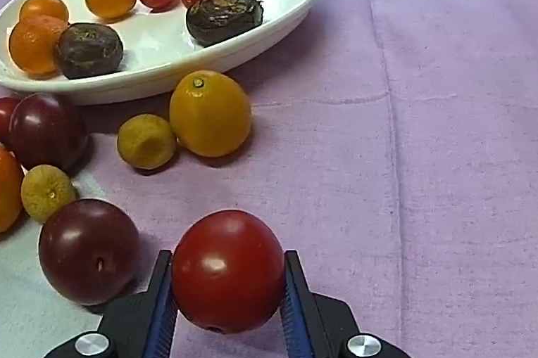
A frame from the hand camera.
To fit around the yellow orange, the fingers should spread 3.7 centimetres.
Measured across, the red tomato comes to 2.8 centimetres.
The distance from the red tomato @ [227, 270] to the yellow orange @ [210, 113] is 9.3 centimetres.
